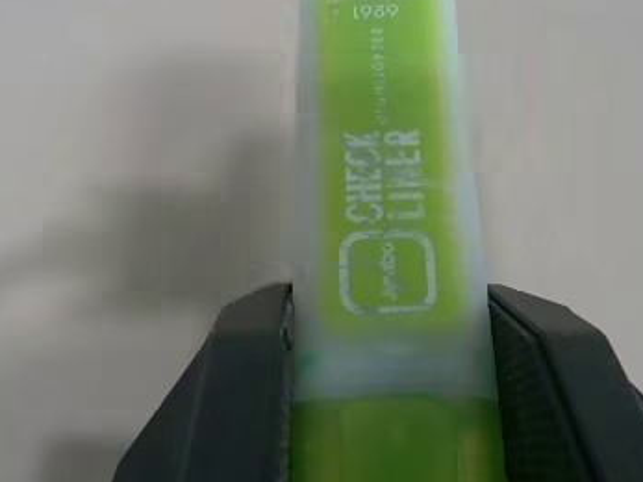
green marker pixel: (384, 301)
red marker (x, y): not visible
